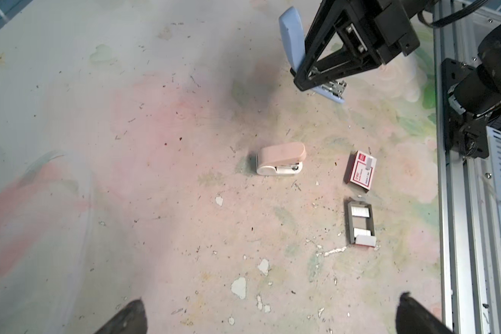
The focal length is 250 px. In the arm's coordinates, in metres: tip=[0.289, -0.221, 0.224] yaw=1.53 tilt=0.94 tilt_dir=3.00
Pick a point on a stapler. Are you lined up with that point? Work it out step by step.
Stapler: at (280, 159)
Spot straight below the gripper: (241, 303)
Error right in the image: about 0.041 m
Error up in the image: about 0.150 m
Image right, in the arm's axes = (cos(yaw), sin(yaw)) = (cos(1.53), sin(1.53)) = (0.041, 0.999)
Image up, in the arm's axes = (-sin(yaw), cos(yaw)) = (-0.999, 0.041)
Move = error right * image right + error up * image up = 0.041 * (0.041, 0.999) + 0.150 * (-0.999, 0.041) = (-0.148, 0.047) m
Target = tip + move = (0.289, -0.221) + (-0.148, 0.047) = (0.141, -0.174) m
Length of the move = sqrt((-0.148)^2 + 0.047^2) = 0.155 m
Lined up (within 0.02 m)? 0.155 >= 0.02, so no
